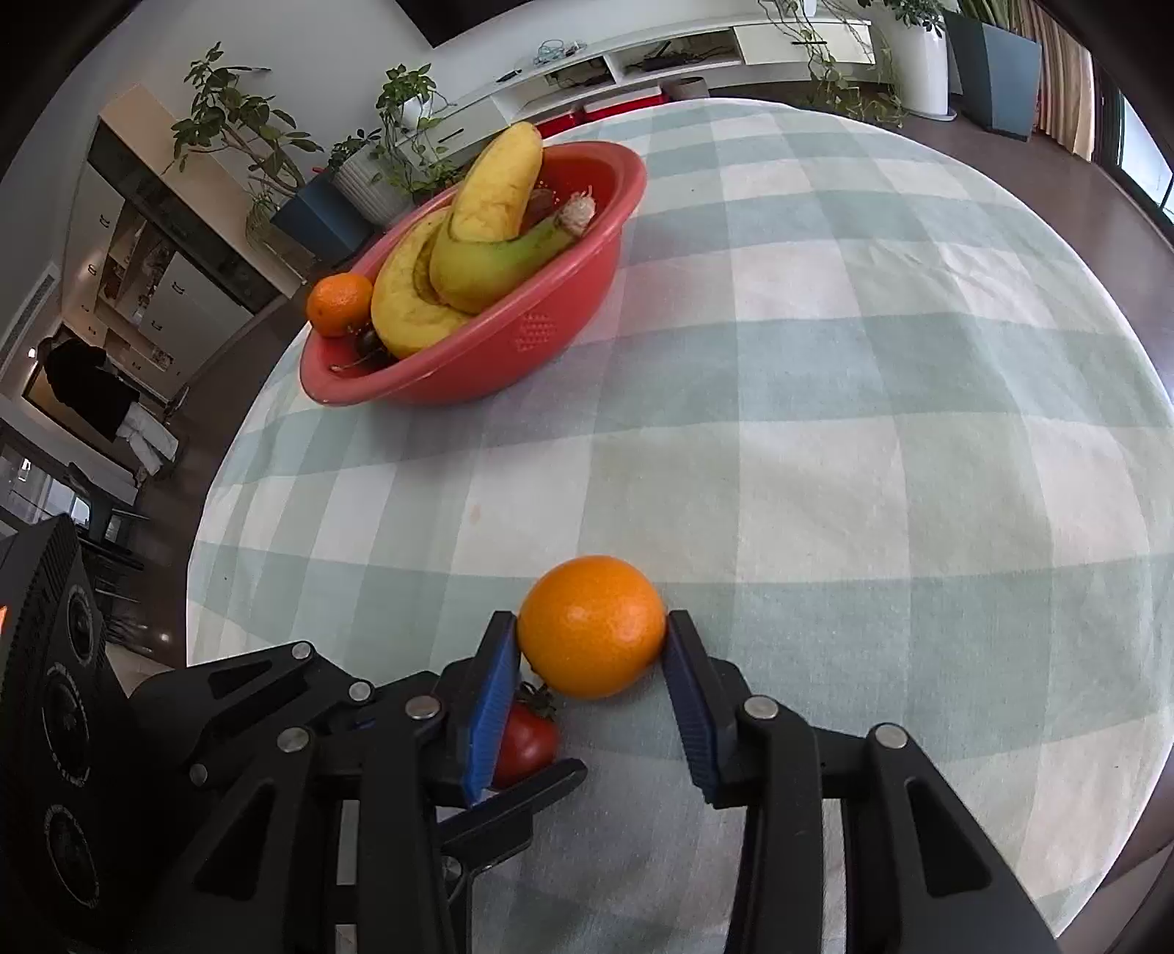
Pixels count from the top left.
Prompt: Width of the orange at pixel [591, 635] greater than 8 cm?
Options: Yes | No
Response: No

Prompt: What depth would a depth sensor at the camera report for the tomato at pixel [525, 742]?
Options: 11 cm | 5 cm
Response: 11 cm

Prompt: Let me check the distance from the tomato at pixel [525, 742] to the round table at pixel [881, 368].
Options: 9 cm | 16 cm | 5 cm
Response: 16 cm

Prompt: the depth at the orange at pixel [591, 635]?
Options: 101 cm | 47 cm | 10 cm | 22 cm
Response: 10 cm

Prompt: From where this photo was taken, how far away is the round table at pixel [881, 368]?
Options: 13 cm | 23 cm | 7 cm | 41 cm
Response: 13 cm

